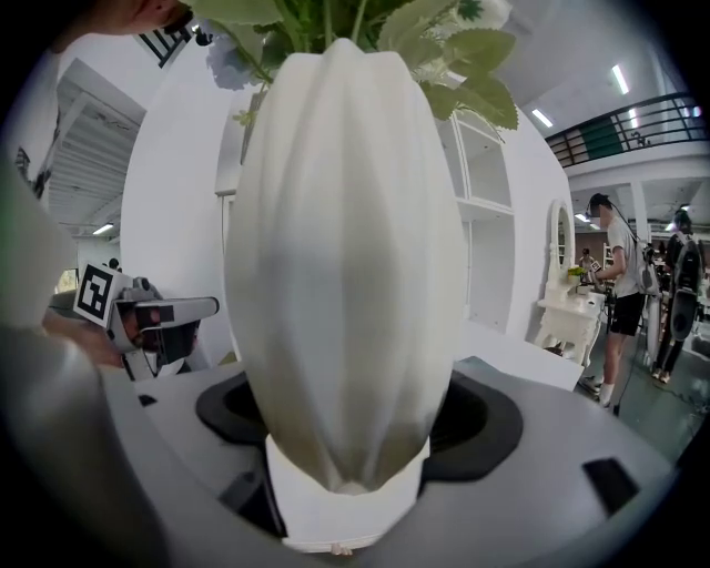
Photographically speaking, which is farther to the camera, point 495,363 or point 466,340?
point 466,340

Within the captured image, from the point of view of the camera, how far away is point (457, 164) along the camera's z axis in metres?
0.463

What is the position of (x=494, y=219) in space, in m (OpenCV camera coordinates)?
(0.621, -0.276, 0.603)

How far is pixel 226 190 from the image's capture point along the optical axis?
1.048 ft

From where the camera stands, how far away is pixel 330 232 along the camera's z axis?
0.074 metres

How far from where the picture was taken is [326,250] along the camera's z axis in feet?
0.243

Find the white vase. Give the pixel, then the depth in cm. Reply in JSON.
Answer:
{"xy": [344, 255], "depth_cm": 7.5}

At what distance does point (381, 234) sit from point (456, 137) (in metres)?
0.708

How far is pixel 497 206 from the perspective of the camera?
0.514 meters

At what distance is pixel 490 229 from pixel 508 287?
28.8 centimetres

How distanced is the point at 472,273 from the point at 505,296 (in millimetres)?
229

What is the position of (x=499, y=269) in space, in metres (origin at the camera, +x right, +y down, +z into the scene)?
(0.667, -0.053, 0.638)

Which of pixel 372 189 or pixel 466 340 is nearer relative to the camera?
pixel 372 189

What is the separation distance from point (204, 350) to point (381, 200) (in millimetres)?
1024

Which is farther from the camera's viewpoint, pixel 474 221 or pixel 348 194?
pixel 474 221

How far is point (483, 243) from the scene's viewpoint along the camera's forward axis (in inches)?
28.24

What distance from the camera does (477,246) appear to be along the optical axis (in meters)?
0.753

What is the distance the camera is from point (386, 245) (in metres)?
0.073
